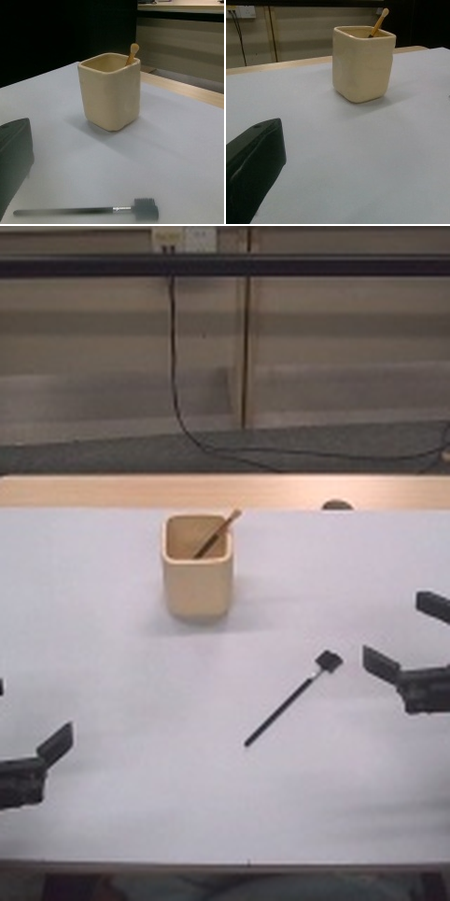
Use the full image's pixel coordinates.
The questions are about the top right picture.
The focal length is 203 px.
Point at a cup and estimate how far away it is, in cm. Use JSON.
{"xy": [363, 63], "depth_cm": 30.0}
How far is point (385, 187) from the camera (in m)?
0.213
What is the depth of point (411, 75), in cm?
48.0
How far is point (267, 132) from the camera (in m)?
0.074
